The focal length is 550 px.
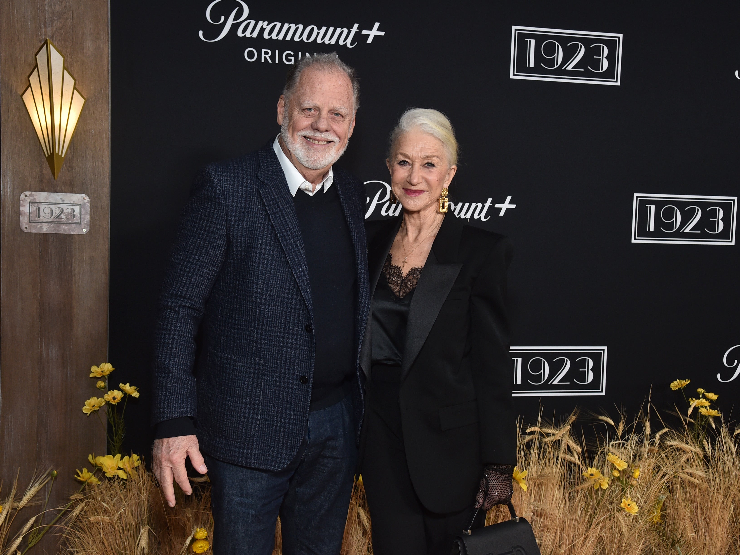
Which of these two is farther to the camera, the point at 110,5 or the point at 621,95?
the point at 621,95

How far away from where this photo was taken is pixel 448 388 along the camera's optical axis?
5.09ft

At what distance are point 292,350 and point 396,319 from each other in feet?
1.07

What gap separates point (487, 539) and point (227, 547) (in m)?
0.69

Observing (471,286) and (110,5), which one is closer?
(471,286)

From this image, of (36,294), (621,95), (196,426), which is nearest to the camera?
(196,426)

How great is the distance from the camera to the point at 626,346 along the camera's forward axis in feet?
9.57

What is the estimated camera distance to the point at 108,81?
2341 mm

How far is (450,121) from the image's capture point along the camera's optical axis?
9.02 feet

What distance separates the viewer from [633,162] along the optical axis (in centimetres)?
287

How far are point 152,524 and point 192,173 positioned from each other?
1.50m

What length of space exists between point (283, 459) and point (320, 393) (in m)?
0.21

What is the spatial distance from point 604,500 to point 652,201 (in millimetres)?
1530

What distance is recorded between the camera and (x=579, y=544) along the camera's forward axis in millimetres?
2125

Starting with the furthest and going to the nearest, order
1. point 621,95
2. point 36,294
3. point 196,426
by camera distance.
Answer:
point 621,95 > point 36,294 > point 196,426

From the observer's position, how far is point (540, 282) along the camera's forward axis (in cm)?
284

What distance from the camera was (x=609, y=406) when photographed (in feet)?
9.62

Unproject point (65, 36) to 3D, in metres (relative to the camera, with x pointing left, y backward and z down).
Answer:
(1.28, -2.29, -1.01)

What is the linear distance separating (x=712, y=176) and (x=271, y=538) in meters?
2.80

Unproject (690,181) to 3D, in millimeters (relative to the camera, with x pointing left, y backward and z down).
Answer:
(-1671, -2920, -500)

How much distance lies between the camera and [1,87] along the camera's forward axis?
7.38 ft

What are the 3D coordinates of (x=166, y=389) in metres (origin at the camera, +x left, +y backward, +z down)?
(0.50, -1.33, 0.27)
